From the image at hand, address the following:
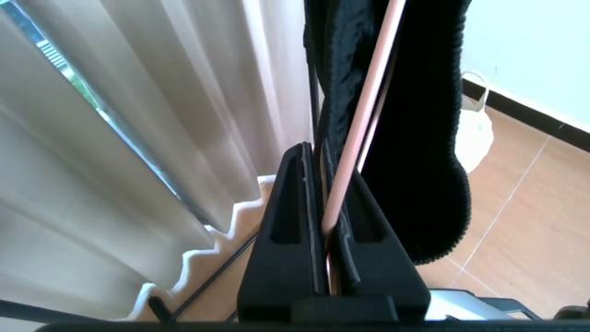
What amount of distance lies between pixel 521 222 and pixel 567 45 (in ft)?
2.313

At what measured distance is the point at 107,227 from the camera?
819 mm

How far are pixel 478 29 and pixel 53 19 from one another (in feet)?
5.020

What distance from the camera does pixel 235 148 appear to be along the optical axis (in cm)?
103.8

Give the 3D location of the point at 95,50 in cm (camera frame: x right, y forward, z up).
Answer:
(-36.2, 55.0, 21.2)

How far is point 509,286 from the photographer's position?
1078 mm

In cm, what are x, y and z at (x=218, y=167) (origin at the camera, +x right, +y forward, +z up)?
(-26.0, 107.3, -0.7)

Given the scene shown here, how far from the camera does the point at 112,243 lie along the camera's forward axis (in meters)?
0.844

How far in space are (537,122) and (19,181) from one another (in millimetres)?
1902

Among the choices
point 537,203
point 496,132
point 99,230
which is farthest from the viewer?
point 496,132

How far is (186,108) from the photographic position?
819 millimetres

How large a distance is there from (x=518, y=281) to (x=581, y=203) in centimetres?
46.0

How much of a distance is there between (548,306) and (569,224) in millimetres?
357

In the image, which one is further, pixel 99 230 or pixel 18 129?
pixel 99 230

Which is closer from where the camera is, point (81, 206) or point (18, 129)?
point (18, 129)

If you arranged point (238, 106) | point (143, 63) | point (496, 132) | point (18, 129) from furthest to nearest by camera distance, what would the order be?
point (496, 132)
point (238, 106)
point (143, 63)
point (18, 129)

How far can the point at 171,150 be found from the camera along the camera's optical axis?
2.663 ft

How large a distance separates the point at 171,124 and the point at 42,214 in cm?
34.7

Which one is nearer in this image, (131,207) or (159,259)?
(131,207)

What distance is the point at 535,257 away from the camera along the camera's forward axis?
1.120 metres

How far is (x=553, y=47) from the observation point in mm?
1175

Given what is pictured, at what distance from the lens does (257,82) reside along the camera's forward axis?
0.931 metres

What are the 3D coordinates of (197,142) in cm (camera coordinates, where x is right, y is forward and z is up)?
(-29.6, 94.4, 7.2)
